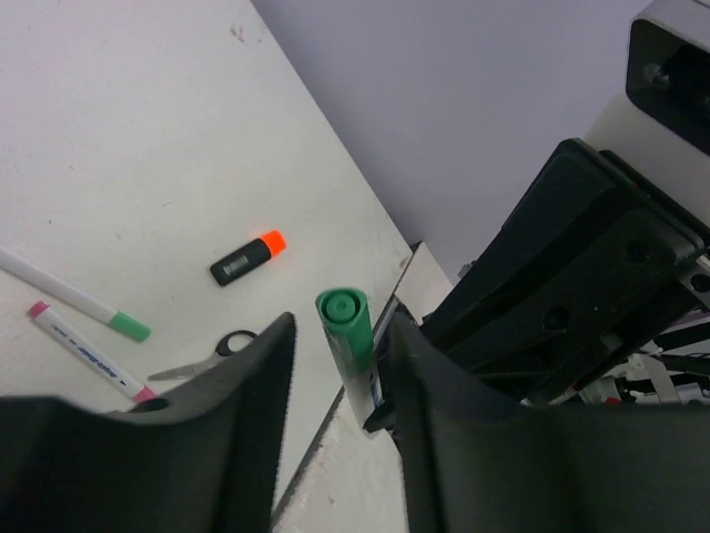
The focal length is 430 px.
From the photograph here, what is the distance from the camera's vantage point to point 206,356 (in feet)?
1.266

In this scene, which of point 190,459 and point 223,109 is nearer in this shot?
point 190,459

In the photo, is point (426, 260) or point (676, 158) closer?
point (676, 158)

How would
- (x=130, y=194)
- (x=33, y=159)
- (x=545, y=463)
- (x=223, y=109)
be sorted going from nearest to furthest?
(x=545, y=463)
(x=33, y=159)
(x=130, y=194)
(x=223, y=109)

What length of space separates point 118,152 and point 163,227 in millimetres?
78

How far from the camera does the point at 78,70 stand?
39.3cm

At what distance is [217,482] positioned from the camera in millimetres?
80

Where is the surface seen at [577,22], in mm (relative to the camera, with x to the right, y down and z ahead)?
(300, -344, 595)

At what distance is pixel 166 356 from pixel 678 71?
36.7cm

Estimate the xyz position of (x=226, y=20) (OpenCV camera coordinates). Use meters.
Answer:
(-0.194, -0.357, 0.614)

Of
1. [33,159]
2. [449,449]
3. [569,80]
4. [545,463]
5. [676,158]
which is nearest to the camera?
[545,463]

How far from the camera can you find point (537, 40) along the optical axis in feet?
2.037

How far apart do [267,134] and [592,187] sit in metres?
0.508

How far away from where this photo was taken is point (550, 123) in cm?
66.6

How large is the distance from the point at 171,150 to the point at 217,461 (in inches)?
16.99

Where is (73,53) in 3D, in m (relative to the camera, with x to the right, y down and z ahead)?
(-0.267, -0.200, 0.396)

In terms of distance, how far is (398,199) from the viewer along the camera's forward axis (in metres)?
0.806

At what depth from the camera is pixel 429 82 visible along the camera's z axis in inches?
27.40

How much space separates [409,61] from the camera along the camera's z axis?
2.269 feet

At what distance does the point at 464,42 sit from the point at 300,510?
0.658 meters

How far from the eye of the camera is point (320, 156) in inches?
26.50

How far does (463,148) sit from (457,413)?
2.337 ft

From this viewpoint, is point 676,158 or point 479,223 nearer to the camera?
point 676,158
